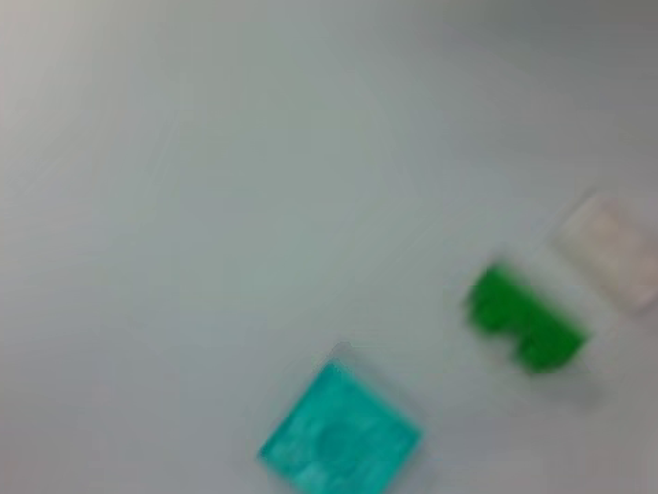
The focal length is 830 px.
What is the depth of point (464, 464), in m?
0.23
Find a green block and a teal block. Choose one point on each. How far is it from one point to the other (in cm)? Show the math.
Green block: pixel (524, 321), depth ≈ 22.3 cm
Teal block: pixel (339, 443), depth ≈ 22.1 cm
Difference in the image plane ≈ 5.9 cm
Depth difference = 22.3 − 22.1 = 0.2 cm
Distance = √(difference in the image plane² + depth difference²) = √(5.9² + 0.2²) = 5.9 cm
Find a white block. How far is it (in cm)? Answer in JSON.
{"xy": [617, 253], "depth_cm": 23.4}
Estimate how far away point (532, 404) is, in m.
0.23
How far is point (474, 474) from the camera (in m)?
0.23
